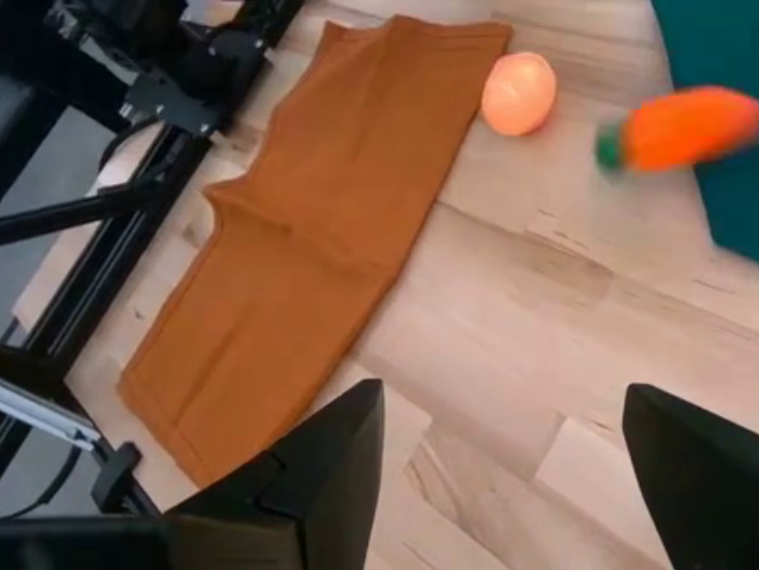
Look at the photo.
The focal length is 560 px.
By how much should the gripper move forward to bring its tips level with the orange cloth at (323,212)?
38.5 centimeters ahead.
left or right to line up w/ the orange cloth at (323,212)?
Left, judging by the image.
